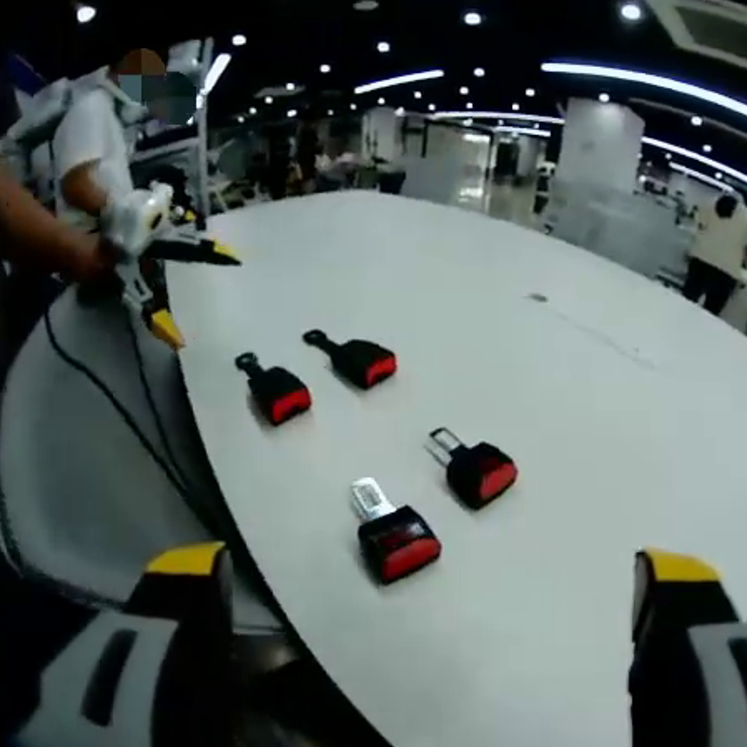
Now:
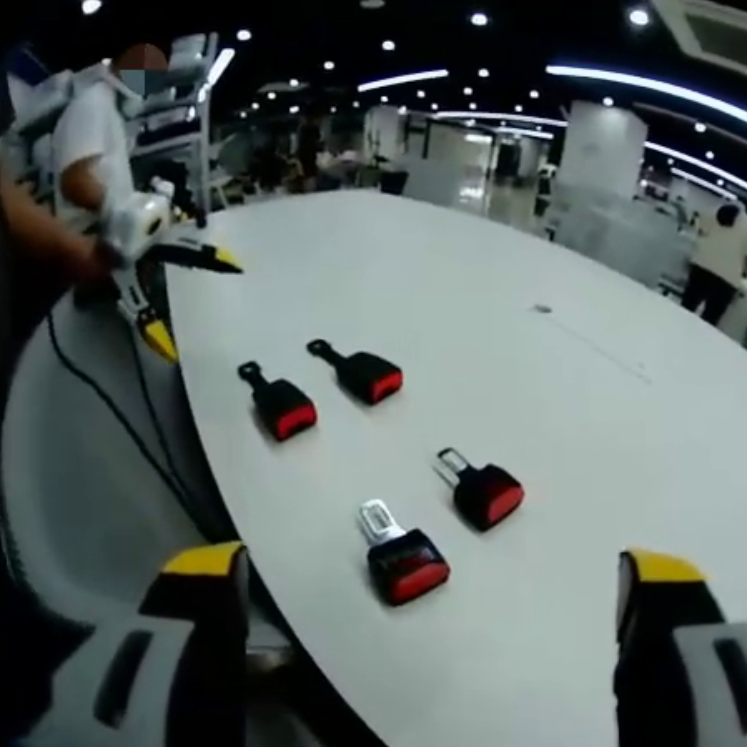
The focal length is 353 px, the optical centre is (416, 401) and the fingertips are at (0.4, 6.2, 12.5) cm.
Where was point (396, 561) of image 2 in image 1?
[387, 537]
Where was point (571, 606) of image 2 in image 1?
[570, 585]
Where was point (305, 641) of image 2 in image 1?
[296, 625]
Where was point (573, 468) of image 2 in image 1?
[567, 449]
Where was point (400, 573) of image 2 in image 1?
[390, 550]
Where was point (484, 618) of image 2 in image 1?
[479, 595]
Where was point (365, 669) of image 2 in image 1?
[357, 651]
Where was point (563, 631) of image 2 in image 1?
[562, 611]
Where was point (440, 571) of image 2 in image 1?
[431, 547]
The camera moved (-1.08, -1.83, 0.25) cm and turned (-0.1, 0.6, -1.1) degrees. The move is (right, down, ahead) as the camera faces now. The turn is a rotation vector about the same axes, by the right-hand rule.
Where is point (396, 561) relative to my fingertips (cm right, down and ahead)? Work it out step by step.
In image 1: (387, 537)
Lens distortion: too large to triangulate
Depth by eye ≈ 23.1 cm
Right of the camera ≈ -1.4 cm
Down from the camera ≈ 11.3 cm
From the fingertips = (right, down, depth) − fingertips = (-1.4, 11.3, 23.1) − (0.4, 6.2, 12.5) = (-1.8, 5.1, 10.6) cm
Between the fingers? no
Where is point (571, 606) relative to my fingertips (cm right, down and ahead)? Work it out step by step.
In image 1: (570, 585)
Lens distortion: too large to triangulate
Depth by eye ≈ 22.9 cm
Right of the camera ≈ 12.4 cm
Down from the camera ≈ 16.5 cm
From the fingertips = (right, down, depth) − fingertips = (12.4, 16.5, 22.9) − (0.4, 6.2, 12.5) = (12.0, 10.3, 10.4) cm
Between the fingers? no
